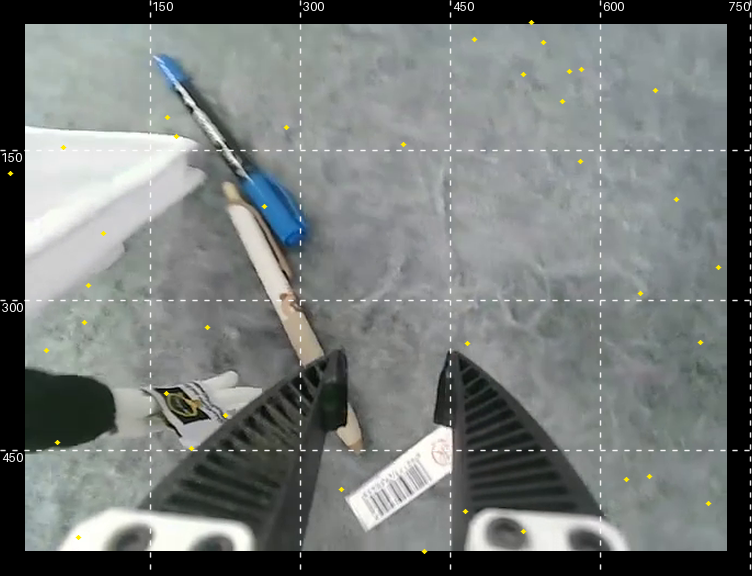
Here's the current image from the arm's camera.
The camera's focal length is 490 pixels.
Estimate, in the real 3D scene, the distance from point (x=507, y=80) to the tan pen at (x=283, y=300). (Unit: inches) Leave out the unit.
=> 6.8
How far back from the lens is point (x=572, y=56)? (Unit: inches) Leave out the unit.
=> 10.7
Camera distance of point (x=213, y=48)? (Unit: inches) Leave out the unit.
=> 13.1
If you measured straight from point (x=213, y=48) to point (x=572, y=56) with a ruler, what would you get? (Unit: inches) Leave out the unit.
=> 9.0
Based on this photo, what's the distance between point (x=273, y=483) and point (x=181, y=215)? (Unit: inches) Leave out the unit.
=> 9.8
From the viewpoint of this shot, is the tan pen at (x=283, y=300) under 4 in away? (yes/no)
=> No.
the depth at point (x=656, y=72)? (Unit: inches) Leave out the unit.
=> 10.1
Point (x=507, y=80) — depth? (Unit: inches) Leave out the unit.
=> 10.8
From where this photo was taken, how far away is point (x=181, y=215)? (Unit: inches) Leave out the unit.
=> 11.9
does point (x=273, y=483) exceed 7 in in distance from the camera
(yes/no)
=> No.
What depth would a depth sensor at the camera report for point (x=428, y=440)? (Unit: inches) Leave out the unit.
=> 9.1
